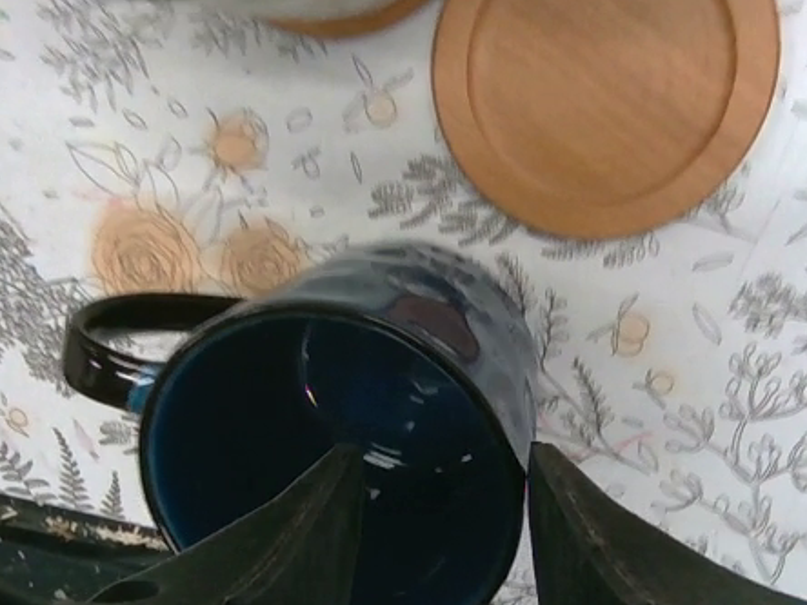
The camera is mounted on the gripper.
Q1. If this photo were flipped top to bottom, which half would the wood coaster at column 606, row 53 appear in, right or left? Return JSON.
A1. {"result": "right"}

Q2. The wood coaster at column 606, row 53 would fall on which page of a book spread, left or right, if the image is printed as-is? Return JSON.
A2. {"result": "right"}

